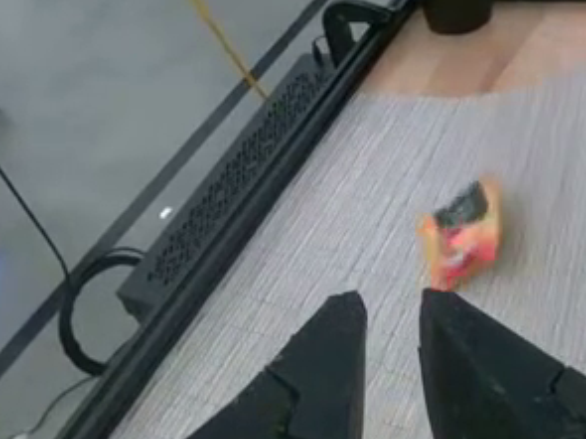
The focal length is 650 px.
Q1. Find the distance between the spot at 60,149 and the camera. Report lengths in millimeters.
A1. 2380 mm

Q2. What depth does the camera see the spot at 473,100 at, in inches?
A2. 21.2 in

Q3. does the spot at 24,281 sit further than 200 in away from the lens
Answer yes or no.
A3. no

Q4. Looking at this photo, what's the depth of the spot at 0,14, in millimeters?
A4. 3548 mm

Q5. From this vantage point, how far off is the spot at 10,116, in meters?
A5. 2.681 m

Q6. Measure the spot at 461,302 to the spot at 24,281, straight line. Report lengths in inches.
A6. 78.2 in

